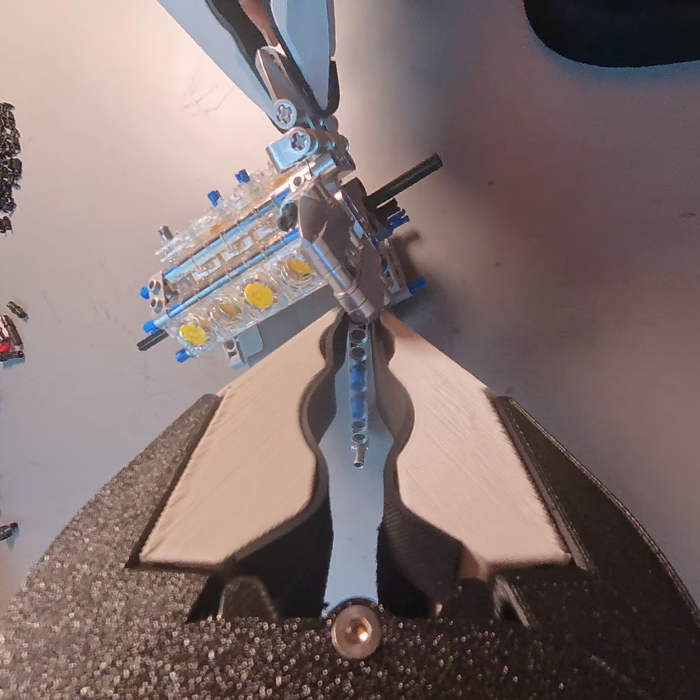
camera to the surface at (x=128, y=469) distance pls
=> 8.1cm.
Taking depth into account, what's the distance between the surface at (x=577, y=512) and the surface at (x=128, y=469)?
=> 8.0cm.
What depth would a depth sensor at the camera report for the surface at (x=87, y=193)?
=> 28.4cm.
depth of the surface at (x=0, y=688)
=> 5.1cm.
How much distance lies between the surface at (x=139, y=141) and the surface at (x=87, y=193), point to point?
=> 5.1cm.
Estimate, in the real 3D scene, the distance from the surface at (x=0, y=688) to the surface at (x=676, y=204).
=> 21.6cm.
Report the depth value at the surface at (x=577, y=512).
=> 6.9cm.
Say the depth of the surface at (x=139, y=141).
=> 26.8cm.
